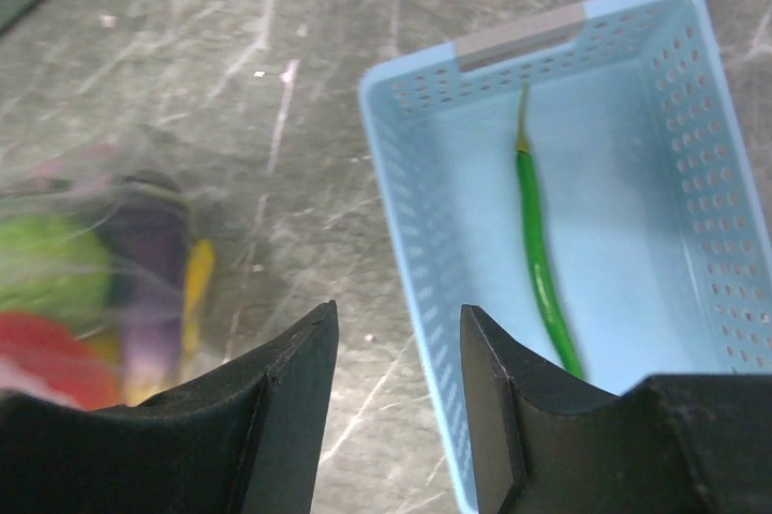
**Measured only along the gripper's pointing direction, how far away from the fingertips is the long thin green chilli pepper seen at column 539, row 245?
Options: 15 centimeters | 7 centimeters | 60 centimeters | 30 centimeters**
15 centimeters

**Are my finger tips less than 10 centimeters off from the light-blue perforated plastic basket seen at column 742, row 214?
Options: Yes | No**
No

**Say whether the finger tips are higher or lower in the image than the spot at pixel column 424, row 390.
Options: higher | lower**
higher

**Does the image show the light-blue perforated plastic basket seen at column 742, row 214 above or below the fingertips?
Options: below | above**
above

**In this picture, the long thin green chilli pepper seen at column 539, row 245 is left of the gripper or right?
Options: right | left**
right

